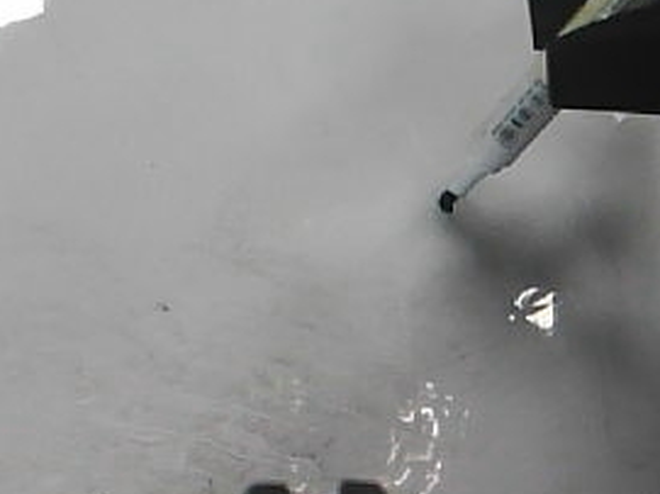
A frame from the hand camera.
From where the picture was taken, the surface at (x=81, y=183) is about 0.314 m away.
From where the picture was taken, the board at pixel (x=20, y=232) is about 0.301 m away.
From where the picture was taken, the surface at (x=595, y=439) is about 0.381 m away.
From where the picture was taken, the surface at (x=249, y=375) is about 0.322 m away.
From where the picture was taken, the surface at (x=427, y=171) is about 0.381 m away.
